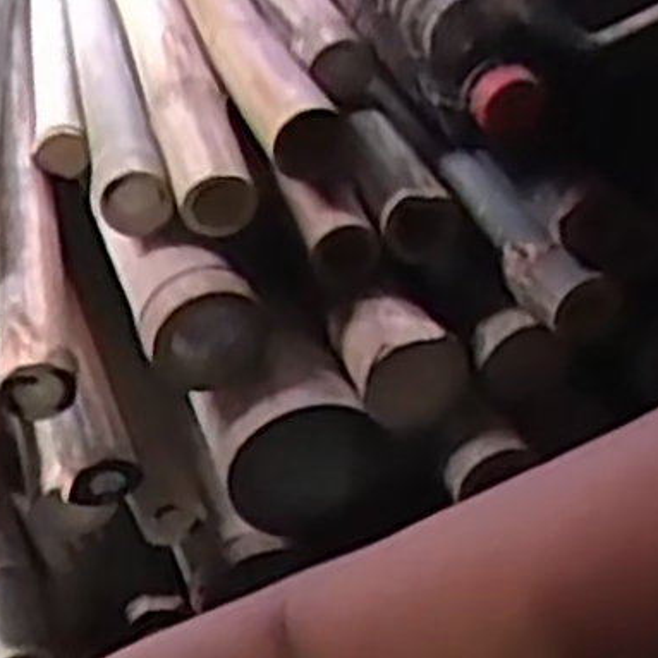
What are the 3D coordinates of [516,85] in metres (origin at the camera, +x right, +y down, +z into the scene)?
(0.103, -0.134, 0.684)

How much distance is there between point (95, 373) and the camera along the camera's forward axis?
788 mm

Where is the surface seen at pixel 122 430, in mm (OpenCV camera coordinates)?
(-134, 66, 792)

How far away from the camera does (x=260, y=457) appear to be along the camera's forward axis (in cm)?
74.6

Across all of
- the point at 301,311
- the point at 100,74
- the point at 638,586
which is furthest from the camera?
the point at 100,74

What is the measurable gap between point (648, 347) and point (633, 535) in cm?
45.1

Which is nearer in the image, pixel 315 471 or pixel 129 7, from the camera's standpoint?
pixel 315 471

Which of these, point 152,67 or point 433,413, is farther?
point 152,67

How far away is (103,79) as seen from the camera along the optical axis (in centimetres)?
86.0

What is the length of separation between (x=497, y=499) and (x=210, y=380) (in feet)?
1.248

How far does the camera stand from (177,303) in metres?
0.733

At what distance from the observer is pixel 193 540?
0.838m

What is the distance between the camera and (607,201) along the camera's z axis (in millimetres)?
726

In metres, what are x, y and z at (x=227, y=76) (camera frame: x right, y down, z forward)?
(-0.068, -0.169, 0.825)

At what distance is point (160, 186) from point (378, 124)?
0.505 feet

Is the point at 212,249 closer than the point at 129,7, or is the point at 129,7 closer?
the point at 212,249

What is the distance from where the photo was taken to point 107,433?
785 millimetres

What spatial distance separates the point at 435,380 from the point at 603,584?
1.376 ft

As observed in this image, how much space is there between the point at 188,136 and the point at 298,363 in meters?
0.157

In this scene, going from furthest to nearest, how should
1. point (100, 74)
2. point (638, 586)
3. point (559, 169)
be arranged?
point (100, 74) → point (559, 169) → point (638, 586)

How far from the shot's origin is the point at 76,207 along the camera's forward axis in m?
0.914

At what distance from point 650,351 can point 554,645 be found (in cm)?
45.5

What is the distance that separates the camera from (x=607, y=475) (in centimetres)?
35.6
